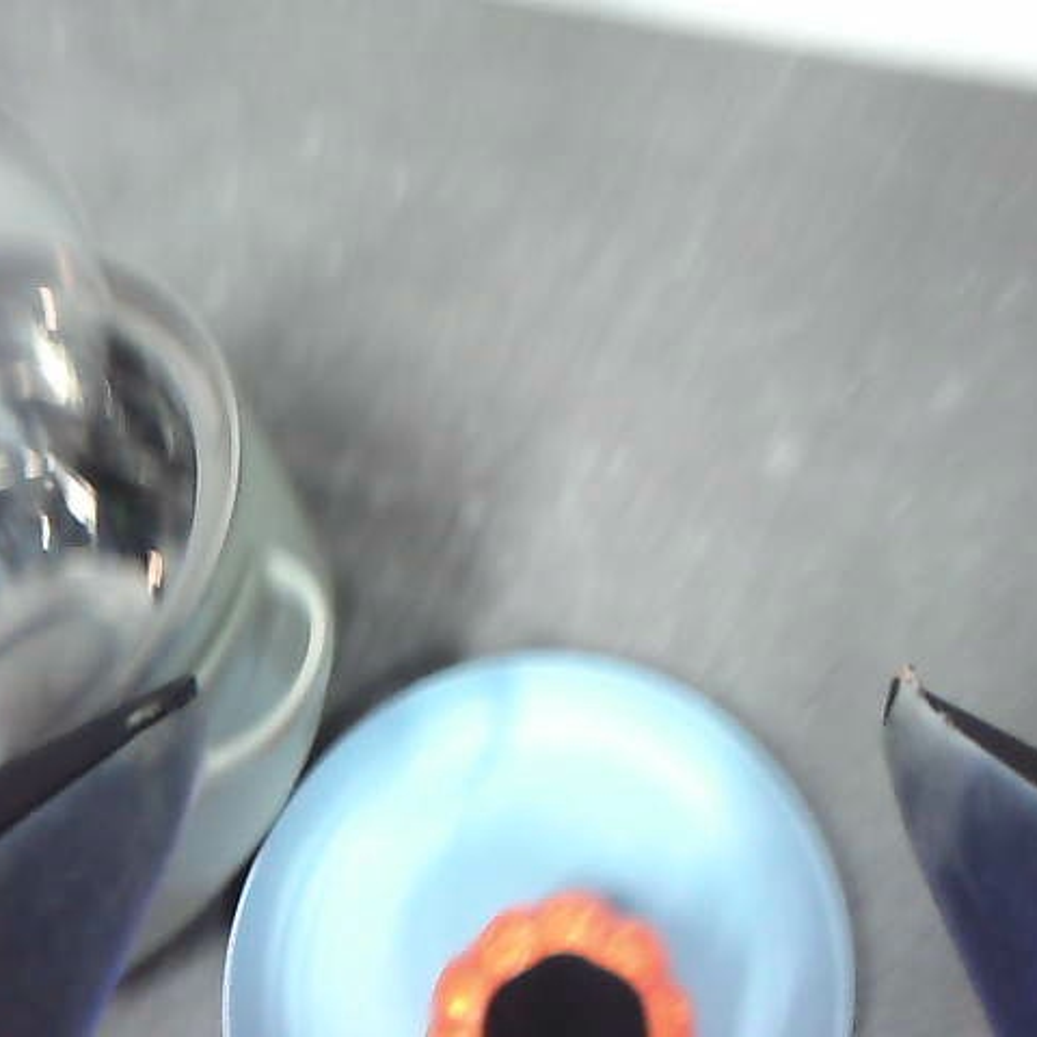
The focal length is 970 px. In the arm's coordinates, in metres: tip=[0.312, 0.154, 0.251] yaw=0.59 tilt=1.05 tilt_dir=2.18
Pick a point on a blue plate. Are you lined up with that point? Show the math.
Blue plate: pixel (532, 798)
Going straight down, the gripper lands at: (556, 1011)
Offset right in the image ≈ -0.009 m
Offset up in the image ≈ 0.083 m
Image right, in the arm's axes = (cos(yaw), sin(yaw)) = (cos(0.59), sin(0.59)) = (0.831, 0.556)
Image up, in the arm's axes = (-sin(yaw), cos(yaw)) = (-0.556, 0.831)
Move = offset right × image right + offset up × image up = -0.009 × (0.831, 0.556) + 0.083 × (-0.556, 0.831) = (-0.054, 0.064) m
Goal = tip + move = (0.312, 0.154) + (-0.054, 0.064) = (0.258, 0.218) m
Length of the move = √((-0.054)² + 0.064²) = 0.084 m
Lined up (within 0.02 m)? 0.084 ≥ 0.02, so no
